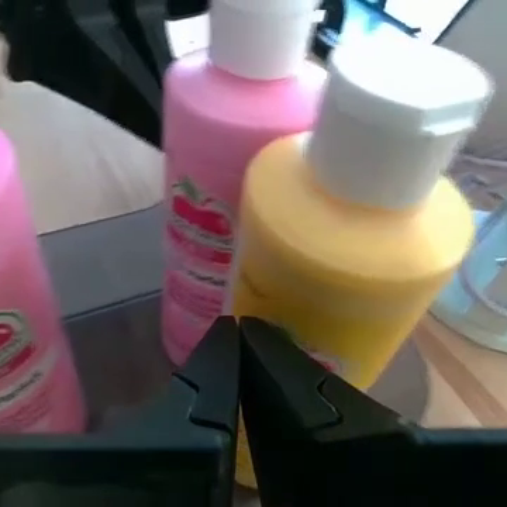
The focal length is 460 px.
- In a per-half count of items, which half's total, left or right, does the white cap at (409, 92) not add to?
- left
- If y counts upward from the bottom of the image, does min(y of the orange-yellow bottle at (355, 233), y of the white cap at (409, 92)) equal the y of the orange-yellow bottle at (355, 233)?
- yes
